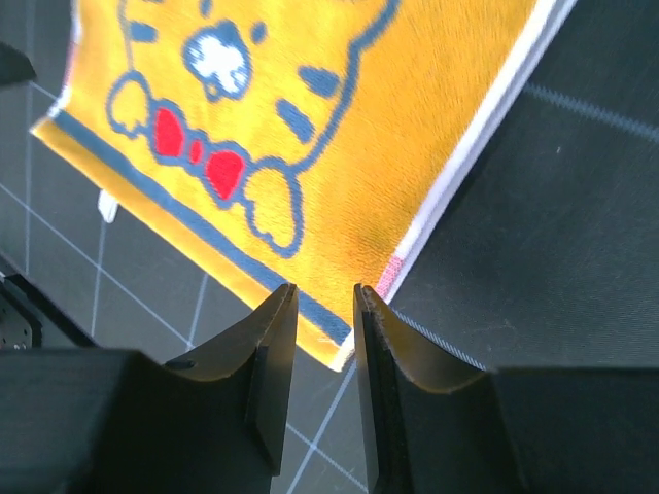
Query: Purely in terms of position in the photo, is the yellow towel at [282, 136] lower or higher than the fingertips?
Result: Higher.
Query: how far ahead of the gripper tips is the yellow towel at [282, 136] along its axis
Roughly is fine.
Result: 8 centimeters.
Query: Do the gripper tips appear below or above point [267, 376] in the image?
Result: Above.
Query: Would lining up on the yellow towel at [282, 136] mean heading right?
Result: No.
